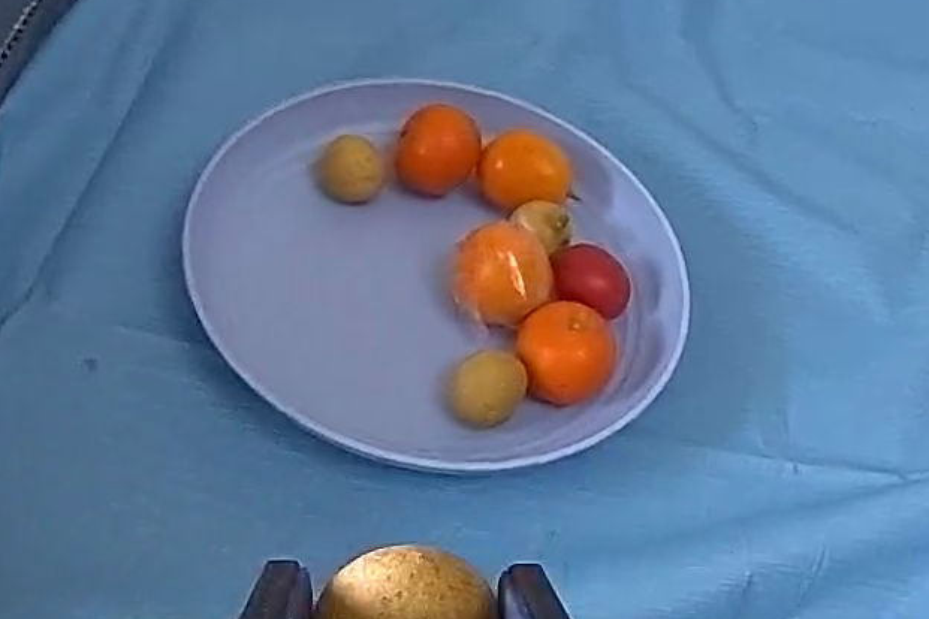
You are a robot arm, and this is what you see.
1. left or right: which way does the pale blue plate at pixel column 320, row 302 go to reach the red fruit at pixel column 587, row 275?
right
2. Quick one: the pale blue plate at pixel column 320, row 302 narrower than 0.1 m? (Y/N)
N
